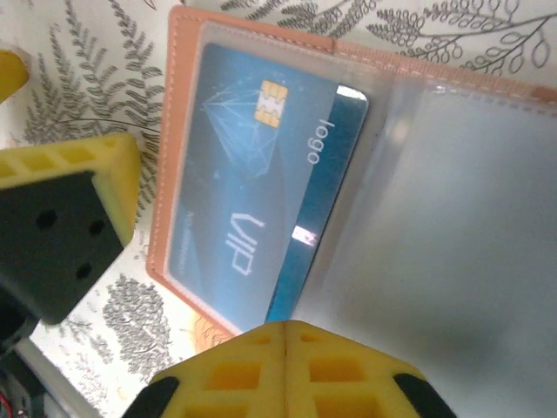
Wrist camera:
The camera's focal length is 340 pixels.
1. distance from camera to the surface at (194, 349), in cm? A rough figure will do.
15 centimeters.
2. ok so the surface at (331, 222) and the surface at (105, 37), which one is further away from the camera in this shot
The surface at (105, 37).
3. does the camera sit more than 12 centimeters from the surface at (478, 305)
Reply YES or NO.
NO.
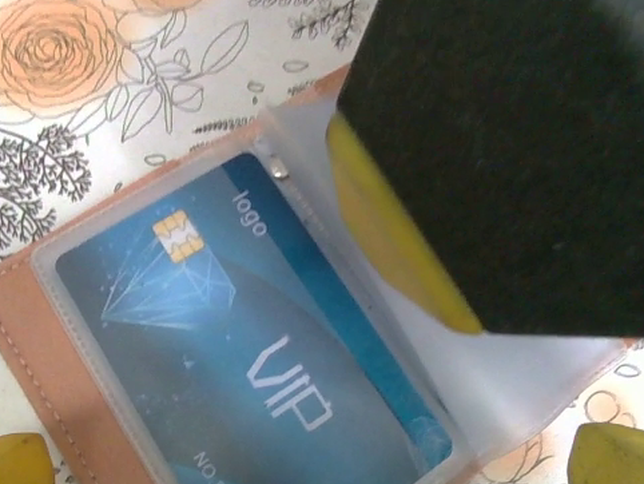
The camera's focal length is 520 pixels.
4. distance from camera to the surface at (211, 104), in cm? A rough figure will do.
14 centimeters.
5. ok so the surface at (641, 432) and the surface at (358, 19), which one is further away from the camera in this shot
The surface at (358, 19).
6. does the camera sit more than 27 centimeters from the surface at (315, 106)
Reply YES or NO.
NO.
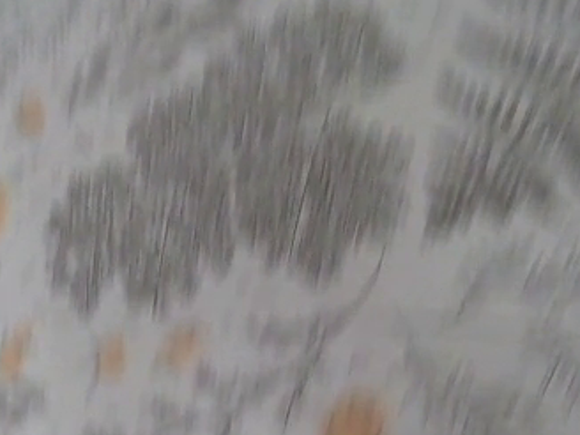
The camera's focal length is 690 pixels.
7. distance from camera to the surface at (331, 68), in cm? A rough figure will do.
25 centimeters.
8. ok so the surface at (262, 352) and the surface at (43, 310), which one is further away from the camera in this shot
The surface at (43, 310).
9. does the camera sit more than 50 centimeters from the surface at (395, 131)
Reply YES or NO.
NO.
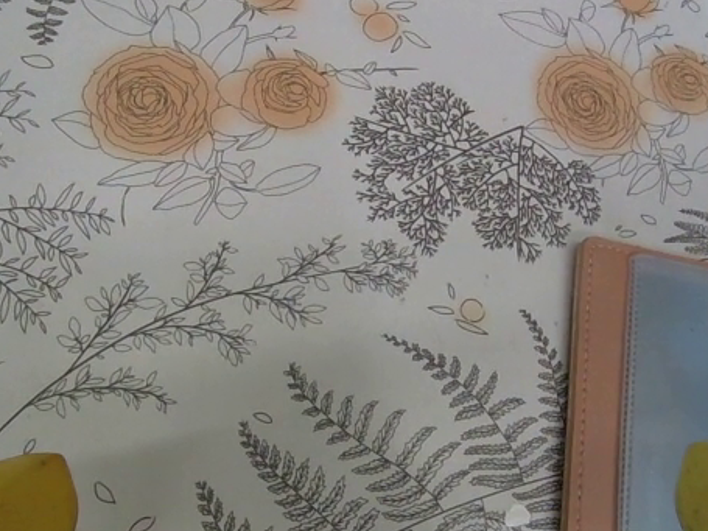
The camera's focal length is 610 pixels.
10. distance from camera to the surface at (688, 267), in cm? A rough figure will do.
19 centimeters.
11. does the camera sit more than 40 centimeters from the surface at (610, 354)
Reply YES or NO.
NO.
